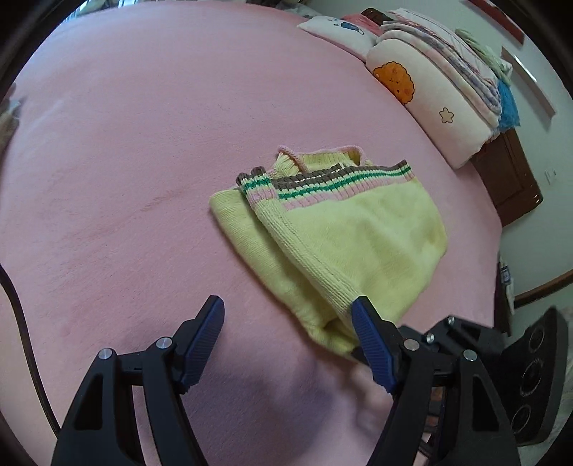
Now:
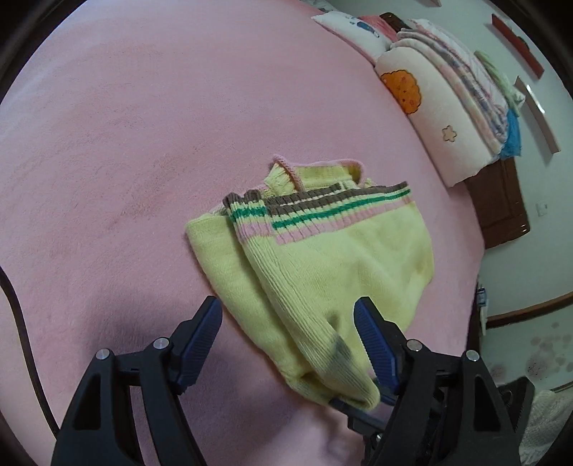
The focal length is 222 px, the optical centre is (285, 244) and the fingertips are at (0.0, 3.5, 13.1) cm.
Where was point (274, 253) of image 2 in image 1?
[280, 213]
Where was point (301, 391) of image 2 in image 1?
[323, 343]
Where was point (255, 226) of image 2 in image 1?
[260, 192]
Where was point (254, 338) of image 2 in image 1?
[273, 289]
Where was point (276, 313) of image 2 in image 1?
[291, 263]
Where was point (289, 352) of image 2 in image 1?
[308, 299]
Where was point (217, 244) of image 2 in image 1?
[235, 210]
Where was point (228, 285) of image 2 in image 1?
[248, 241]
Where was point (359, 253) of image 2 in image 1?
[365, 218]
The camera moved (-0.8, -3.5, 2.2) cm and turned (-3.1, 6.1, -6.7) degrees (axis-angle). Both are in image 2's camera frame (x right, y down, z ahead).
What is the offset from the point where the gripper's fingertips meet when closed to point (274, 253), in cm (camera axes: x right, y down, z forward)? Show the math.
Match in image 1: (280, 213)
Lens distortion: small
With the camera's turn undone = (280, 213) rotated by (3.1, -6.1, 6.7) degrees = (261, 199)
Parallax in y = 199 - 253 = -54 px
Pixels from centre = 199 - 244 = -45 px
Depth = (focal length × move down - pixels from centre × move ahead) / parallax = (222 × (-3.5) - (-45) × 2.2) / (-54) = (-777 - (-99)) / (-54) = -678 / (-54) = 12.6 cm
Right of the camera = (x - centre x) × depth / focal length = (274 - 285) × 12.6 / 222 = -0.6 cm
Down from the camera = (y - centre y) × depth / focal length = (253 - 244) × 12.6 / 222 = 0.5 cm
Offset = (right, down, depth) - fingertips = (-0.6, 0.5, 12.6) - (0.0, 3.5, 13.1) = (-0.6, -3.0, -0.5) cm
Between the fingers? no
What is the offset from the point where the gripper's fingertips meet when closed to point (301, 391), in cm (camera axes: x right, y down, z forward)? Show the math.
Match in image 1: (323, 343)
Lens distortion: too large to triangulate
Estimated depth ≈ 13.3 cm
Right of the camera ≈ 1.1 cm
Down from the camera ≈ 10.6 cm
Offset = (right, down, depth) - fingertips = (1.1, 10.6, 13.3) - (0.0, 3.5, 13.1) = (1.1, 7.1, 0.2) cm
Between the fingers? no
